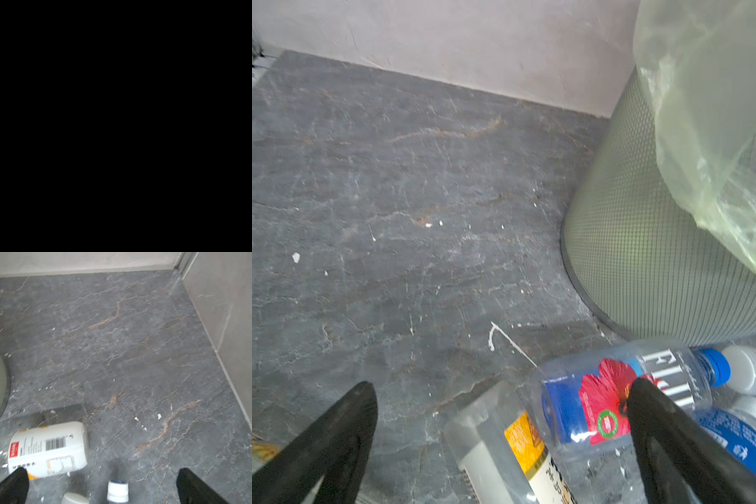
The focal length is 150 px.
Operator: Measure the gap from the fingertips to the white-labelled bottle at (48, 450). [millimeters]
Robot: 141
